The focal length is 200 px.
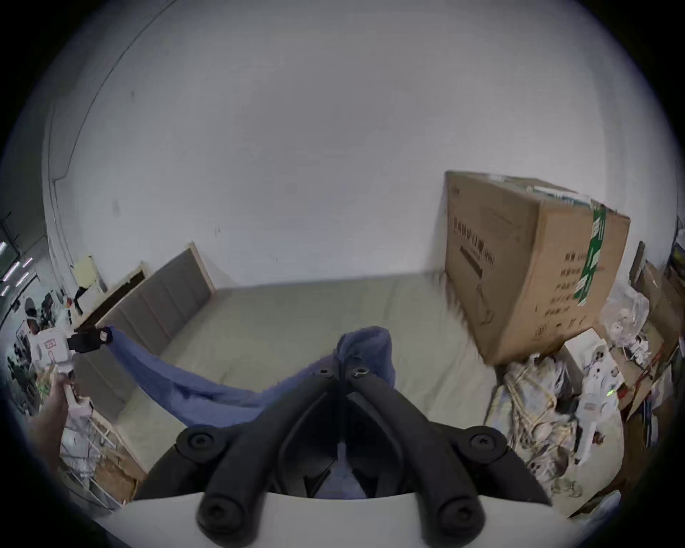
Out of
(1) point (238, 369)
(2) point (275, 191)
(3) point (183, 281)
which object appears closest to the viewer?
(1) point (238, 369)

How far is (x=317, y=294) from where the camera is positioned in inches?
39.66

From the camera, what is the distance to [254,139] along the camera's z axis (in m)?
0.766

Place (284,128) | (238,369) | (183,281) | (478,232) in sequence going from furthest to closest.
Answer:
(183,281), (284,128), (238,369), (478,232)

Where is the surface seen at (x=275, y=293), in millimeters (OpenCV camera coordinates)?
(-370, 106, 1076)

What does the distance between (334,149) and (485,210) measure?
639mm

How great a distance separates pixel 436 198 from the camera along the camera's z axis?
2.668ft

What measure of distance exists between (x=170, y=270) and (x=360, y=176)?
1.168 m

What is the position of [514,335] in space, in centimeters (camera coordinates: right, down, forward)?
(47.6, 17.0, 41.3)

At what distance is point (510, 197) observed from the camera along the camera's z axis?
0.344 m

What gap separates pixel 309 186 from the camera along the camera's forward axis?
86.7 cm

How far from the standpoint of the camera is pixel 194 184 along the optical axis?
0.909 m

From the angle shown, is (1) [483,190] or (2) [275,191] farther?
(2) [275,191]

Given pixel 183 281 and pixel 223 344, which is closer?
pixel 223 344

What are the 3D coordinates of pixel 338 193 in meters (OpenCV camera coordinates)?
(-0.021, -0.366, 0.870)

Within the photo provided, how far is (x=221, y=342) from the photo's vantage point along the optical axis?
78.6cm

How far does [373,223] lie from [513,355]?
0.784 m

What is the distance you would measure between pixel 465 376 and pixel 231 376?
0.792 meters

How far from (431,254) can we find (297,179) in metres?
0.746

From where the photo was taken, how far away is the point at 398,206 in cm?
85.9

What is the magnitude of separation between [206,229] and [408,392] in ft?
4.361

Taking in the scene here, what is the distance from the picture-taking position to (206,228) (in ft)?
3.451

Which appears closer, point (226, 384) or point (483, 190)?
point (483, 190)
